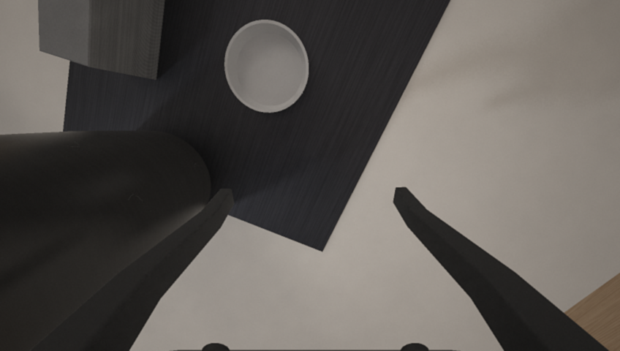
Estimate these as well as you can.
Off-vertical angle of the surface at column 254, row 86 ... 90°
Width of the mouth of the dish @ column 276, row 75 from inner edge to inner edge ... 6 centimetres
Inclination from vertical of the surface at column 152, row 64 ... 0°
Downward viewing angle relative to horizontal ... 74°
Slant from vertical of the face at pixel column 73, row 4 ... 90°
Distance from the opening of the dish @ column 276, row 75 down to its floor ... 1 centimetre
